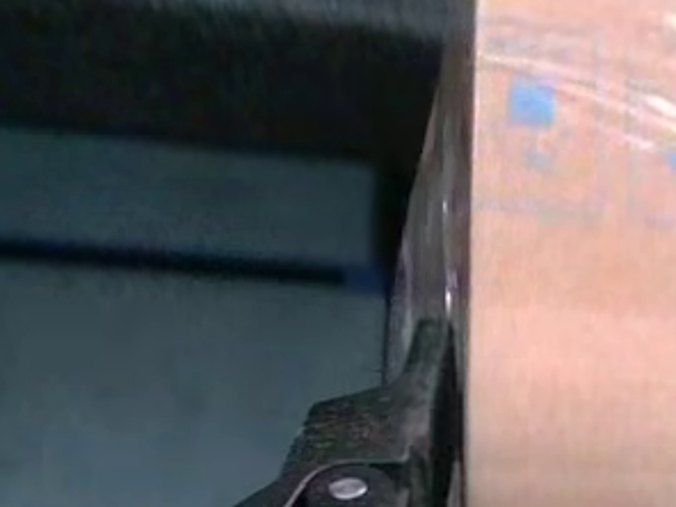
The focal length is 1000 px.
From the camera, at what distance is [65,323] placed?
39.6 cm

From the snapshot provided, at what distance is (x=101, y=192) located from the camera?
373mm

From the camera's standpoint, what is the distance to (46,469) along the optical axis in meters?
0.378

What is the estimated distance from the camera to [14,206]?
0.381 metres

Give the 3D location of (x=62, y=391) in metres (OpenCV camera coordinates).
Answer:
(-0.097, 0.051, 0.388)

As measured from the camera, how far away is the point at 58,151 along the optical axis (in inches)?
14.80

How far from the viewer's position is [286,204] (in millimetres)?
369

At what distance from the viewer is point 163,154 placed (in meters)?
0.370

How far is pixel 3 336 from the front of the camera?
395 millimetres

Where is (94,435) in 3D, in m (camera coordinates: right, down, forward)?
(-0.085, 0.066, 0.382)

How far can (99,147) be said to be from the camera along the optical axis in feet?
1.225
